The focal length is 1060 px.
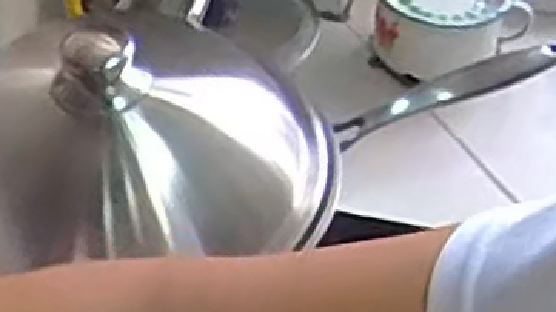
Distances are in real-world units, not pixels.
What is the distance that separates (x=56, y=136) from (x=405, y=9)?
0.502 metres

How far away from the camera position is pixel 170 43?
2.689ft

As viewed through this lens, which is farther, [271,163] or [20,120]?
[271,163]

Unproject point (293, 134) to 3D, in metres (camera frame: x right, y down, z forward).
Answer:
(0.013, -0.018, 0.871)

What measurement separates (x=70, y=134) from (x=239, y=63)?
0.555 feet

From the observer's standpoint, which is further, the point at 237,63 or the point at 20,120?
the point at 237,63

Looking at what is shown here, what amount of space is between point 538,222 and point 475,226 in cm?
2.3

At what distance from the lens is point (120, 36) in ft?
2.480

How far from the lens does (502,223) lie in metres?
0.324

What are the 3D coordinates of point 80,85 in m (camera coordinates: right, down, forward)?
(-0.134, -0.048, 0.730)

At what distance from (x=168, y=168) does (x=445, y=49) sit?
445 mm

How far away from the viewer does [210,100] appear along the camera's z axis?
81.3 cm

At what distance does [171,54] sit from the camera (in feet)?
2.690

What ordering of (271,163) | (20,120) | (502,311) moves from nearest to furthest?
1. (502,311)
2. (20,120)
3. (271,163)

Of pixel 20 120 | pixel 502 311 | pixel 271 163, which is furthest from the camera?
pixel 271 163

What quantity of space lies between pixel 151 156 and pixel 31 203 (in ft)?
0.293

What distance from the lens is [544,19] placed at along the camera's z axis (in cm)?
126.7

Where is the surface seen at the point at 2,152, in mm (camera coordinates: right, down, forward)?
(-191, -2, 750)

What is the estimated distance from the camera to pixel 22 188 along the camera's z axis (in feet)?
2.468

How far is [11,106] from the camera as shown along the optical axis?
74.3 cm

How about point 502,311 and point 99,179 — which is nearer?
point 502,311

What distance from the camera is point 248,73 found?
856 millimetres

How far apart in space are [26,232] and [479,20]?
577mm
